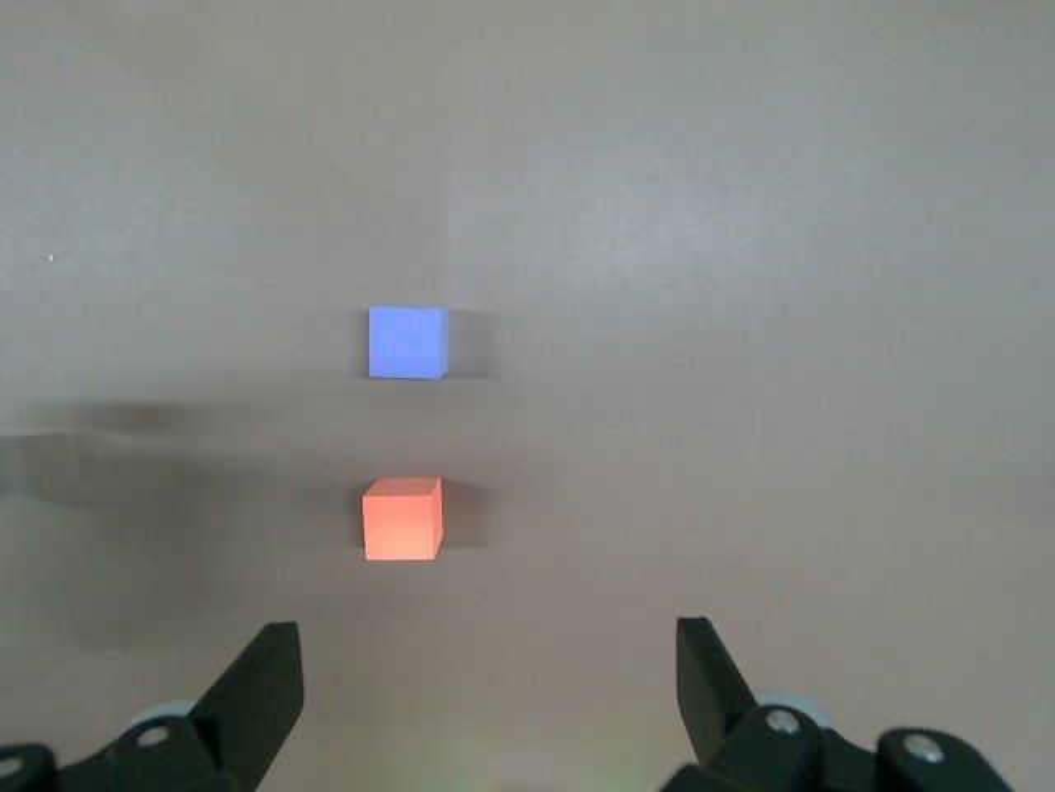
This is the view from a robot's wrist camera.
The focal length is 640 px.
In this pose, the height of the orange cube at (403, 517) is 61mm.
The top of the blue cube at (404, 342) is 62mm above the table.
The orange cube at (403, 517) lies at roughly 570mm from the camera.
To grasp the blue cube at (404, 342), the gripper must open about 66mm.
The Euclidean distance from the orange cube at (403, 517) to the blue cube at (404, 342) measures 156mm.
